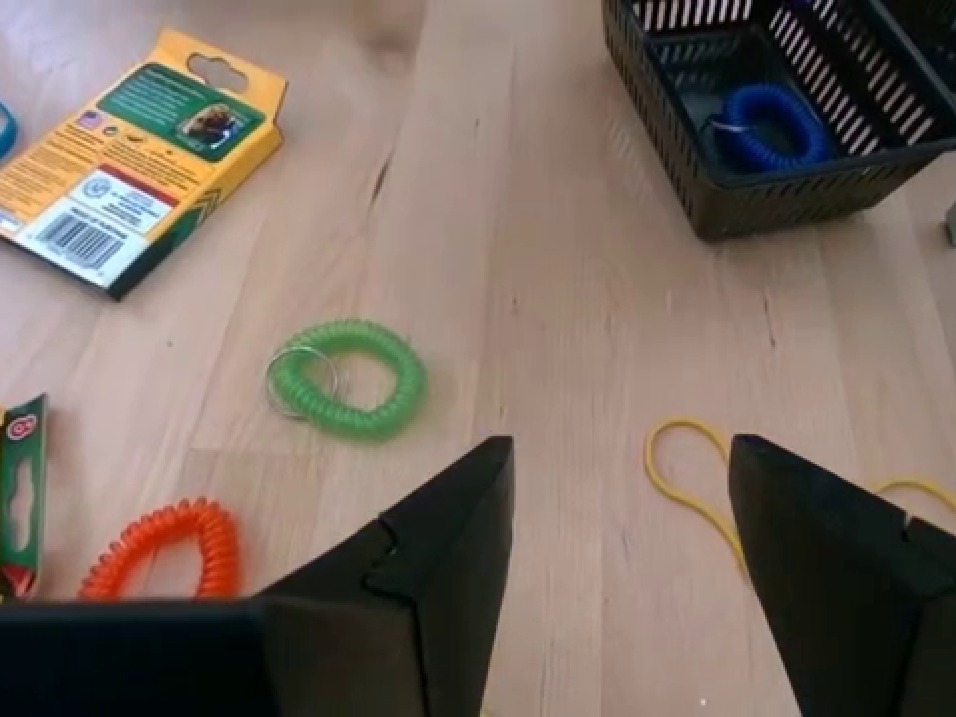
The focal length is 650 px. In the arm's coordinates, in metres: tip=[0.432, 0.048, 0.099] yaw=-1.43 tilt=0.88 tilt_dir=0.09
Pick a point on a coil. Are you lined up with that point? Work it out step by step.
Coil: at (767, 124)
Going straight down, the gripper lands at: (577, 585)
Error right in the picture ≈ 0.089 m
Error up in the picture ≈ 0.209 m
Picture right, in the arm's axes = (cos(yaw), sin(yaw)) = (cos(-1.43), sin(-1.43)) = (0.140, -0.990)
Picture up, in the arm's axes = (-sin(yaw), cos(yaw)) = (0.990, 0.140)
Move = error right * picture right + error up * picture up = 0.089 * (0.140, -0.990) + 0.209 * (0.990, 0.140) = (0.219, -0.059) m
Goal = tip + move = (0.432, 0.048) + (0.219, -0.059) = (0.651, -0.011) m
Length of the move = sqrt(0.219^2 + (-0.059)^2) = 0.227 m
Lined up (within 0.02 m)? 0.227 >= 0.02, so no
